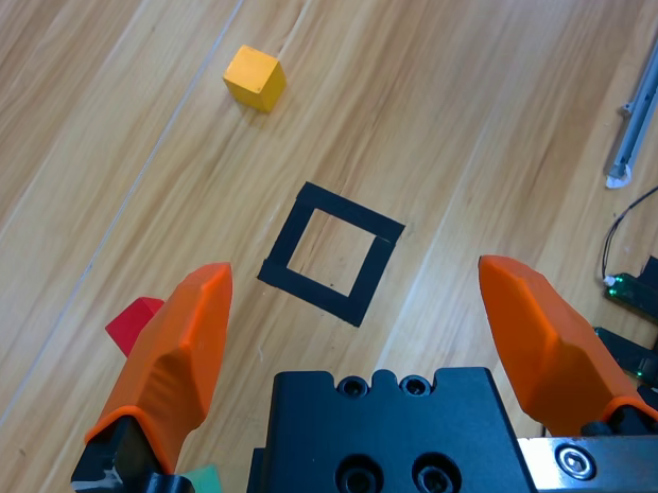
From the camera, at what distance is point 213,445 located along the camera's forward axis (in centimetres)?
35.7

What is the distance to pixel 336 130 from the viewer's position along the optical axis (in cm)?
40.5

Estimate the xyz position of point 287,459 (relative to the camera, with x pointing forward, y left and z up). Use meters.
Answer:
(0.064, 0.007, -0.033)

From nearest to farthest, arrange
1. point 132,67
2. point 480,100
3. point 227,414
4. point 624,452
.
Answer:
point 624,452 → point 227,414 → point 480,100 → point 132,67

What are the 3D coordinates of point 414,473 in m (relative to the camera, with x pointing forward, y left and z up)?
(0.063, -0.013, -0.035)

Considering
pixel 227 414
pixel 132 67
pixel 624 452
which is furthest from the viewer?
pixel 132 67

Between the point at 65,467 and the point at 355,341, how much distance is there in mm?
279

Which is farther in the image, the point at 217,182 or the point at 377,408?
the point at 217,182

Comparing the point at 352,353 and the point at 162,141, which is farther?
the point at 162,141

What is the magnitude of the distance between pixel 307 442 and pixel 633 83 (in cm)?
47.5

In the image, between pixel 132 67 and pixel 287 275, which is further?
pixel 132 67

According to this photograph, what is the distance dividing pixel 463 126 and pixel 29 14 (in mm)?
483

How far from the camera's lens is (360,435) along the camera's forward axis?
67mm

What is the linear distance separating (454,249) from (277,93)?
0.23 m

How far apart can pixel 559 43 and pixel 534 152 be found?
0.12 m

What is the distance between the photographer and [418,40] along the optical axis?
0.42 m

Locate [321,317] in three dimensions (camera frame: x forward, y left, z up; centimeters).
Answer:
(37.1, 0.7, -6.3)

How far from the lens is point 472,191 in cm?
38.3

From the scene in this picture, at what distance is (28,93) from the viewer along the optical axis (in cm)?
44.0

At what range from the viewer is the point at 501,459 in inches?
2.47

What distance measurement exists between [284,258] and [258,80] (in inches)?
6.43

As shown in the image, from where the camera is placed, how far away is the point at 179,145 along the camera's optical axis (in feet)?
1.36

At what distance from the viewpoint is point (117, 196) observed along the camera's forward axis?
16.12 inches
